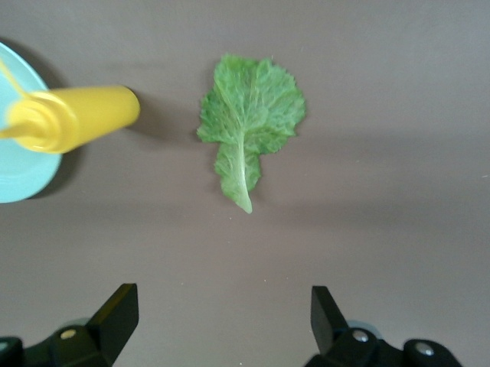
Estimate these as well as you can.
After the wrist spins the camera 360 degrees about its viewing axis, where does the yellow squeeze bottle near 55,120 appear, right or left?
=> left
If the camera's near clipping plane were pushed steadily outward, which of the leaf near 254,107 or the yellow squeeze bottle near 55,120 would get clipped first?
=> the yellow squeeze bottle
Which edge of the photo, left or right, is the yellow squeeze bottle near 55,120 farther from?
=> right
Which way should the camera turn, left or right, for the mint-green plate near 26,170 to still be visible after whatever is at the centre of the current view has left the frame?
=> left
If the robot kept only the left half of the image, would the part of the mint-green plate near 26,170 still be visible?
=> yes
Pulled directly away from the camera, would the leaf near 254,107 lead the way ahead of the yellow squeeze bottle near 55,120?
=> yes
